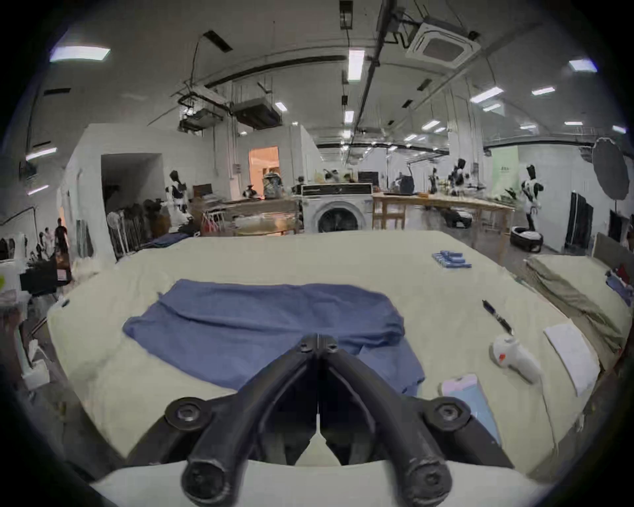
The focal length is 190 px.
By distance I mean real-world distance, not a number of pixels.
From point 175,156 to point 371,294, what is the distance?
20.772 ft

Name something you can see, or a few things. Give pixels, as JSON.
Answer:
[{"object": "small white bottle", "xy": [514, 356]}, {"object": "pen", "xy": [498, 318]}]

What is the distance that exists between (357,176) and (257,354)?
27.570ft

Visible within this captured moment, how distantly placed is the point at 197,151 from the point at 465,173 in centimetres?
764.1

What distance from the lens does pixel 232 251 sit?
34.87 inches

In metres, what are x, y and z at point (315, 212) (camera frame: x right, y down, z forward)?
(-0.012, -0.355, 1.598)

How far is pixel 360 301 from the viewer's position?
16.33 inches

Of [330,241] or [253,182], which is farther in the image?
[253,182]

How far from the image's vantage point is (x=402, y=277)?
54.9 cm

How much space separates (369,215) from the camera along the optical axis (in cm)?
155.7

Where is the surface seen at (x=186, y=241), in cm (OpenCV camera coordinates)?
(-90.5, -8.3, 109.8)

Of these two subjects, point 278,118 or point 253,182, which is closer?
point 278,118

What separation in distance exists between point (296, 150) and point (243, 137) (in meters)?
2.145

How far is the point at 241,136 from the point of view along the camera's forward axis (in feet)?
19.042

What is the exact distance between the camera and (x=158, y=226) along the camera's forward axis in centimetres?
377.6

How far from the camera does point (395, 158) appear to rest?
7509mm

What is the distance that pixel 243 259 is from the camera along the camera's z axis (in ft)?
2.530

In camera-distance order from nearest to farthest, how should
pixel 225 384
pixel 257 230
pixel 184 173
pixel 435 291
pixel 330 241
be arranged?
pixel 225 384 < pixel 435 291 < pixel 330 241 < pixel 257 230 < pixel 184 173
